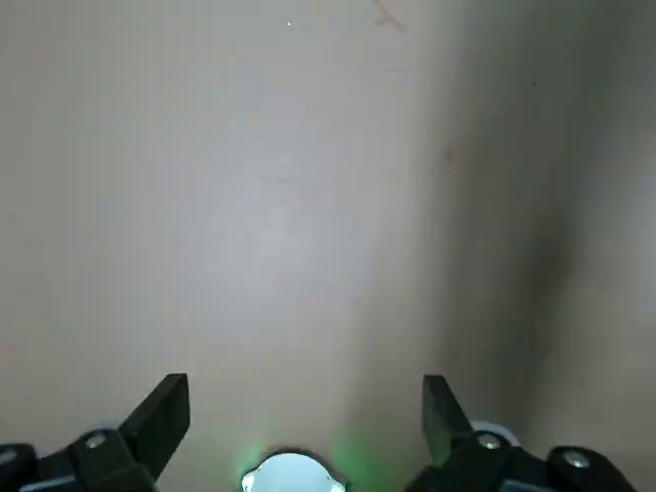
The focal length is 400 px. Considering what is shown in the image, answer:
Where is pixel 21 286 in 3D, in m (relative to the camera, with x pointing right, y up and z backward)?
(-0.506, -0.057, -0.646)

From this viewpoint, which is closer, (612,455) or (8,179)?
(8,179)

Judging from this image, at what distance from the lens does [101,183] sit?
59.0 cm

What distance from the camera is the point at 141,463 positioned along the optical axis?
11.3cm

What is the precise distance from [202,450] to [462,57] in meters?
0.760

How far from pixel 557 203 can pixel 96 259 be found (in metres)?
0.697

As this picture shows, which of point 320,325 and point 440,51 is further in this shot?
point 320,325

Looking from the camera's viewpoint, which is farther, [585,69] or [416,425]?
[416,425]

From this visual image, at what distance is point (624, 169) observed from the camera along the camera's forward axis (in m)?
0.540

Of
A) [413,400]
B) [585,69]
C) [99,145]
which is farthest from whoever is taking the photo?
[413,400]

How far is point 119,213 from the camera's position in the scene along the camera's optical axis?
0.601 m

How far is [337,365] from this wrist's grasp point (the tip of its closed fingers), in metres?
0.511

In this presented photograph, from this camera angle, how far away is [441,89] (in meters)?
0.531

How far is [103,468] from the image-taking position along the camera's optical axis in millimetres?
87

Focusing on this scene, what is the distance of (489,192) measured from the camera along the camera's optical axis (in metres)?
0.562

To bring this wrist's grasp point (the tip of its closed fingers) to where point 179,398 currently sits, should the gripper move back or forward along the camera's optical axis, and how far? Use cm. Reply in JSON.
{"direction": "back", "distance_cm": 2.3}

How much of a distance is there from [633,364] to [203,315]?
68.3 centimetres

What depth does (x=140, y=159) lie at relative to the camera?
1.890 ft

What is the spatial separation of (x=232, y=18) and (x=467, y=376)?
0.631 meters

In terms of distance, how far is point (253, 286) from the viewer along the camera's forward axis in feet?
2.032

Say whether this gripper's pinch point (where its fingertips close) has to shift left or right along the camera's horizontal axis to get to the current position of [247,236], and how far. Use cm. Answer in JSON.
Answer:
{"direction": "left", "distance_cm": 11.5}

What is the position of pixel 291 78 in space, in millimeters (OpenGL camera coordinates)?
(-51, 234, -535)

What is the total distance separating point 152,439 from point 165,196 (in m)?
0.527

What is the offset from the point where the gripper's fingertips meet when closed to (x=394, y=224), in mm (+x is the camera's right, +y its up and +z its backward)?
(102, 90, -426)

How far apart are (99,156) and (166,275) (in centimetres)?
19.9

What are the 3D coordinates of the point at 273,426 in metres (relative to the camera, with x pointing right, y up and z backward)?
(-0.098, -0.305, -0.689)

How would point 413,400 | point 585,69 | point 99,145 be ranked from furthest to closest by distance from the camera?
1. point 413,400
2. point 99,145
3. point 585,69
